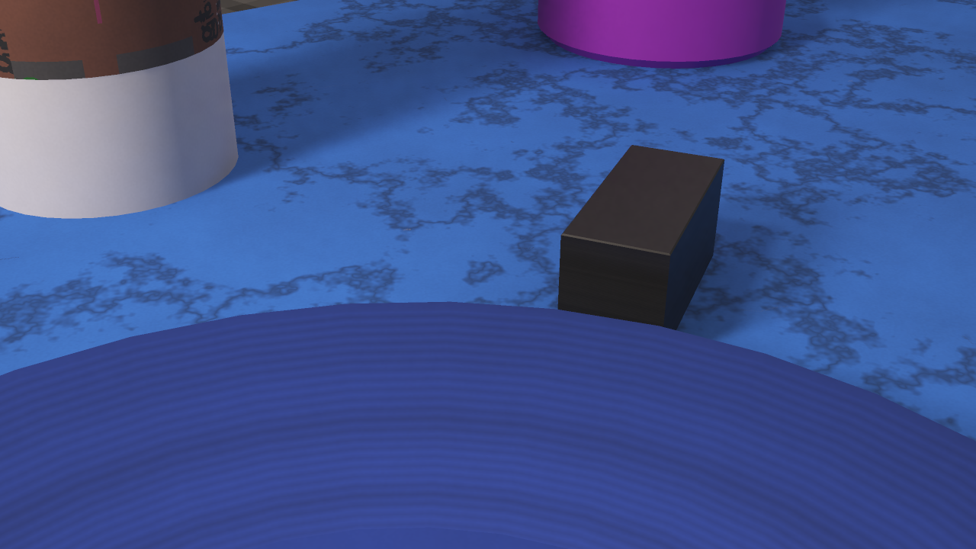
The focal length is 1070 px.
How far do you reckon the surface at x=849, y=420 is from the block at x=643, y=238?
5.9 cm.
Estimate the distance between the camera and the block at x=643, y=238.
22.8 cm.
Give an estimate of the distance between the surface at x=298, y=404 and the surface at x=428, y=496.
3.2 cm.
